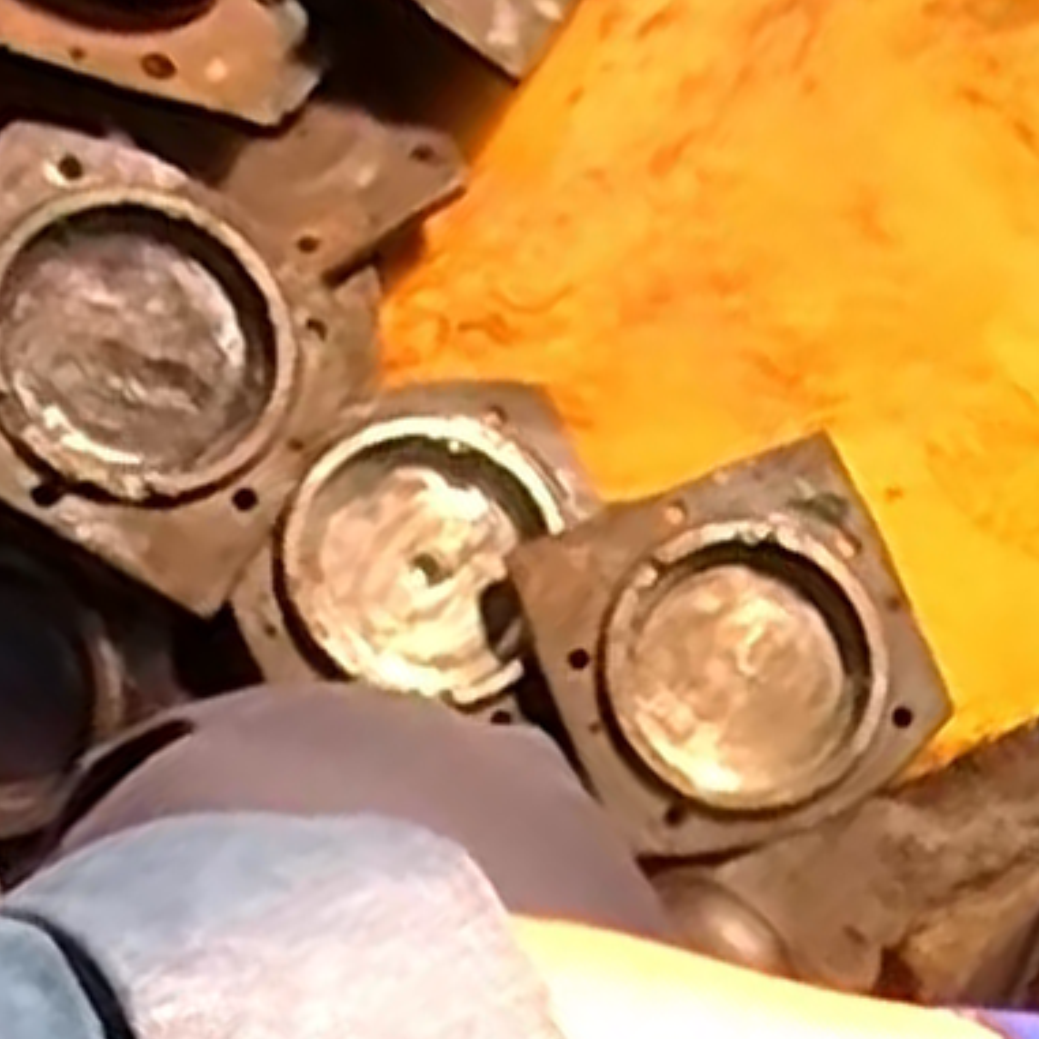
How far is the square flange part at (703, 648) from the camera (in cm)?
84.3
